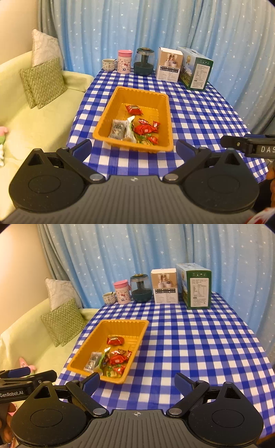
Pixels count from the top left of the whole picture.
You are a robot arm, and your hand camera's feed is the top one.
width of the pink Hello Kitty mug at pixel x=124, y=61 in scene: 82mm.
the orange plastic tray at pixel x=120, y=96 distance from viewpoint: 521mm.
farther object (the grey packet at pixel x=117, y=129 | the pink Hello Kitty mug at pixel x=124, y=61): The pink Hello Kitty mug.
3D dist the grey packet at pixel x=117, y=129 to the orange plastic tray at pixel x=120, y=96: 167mm.
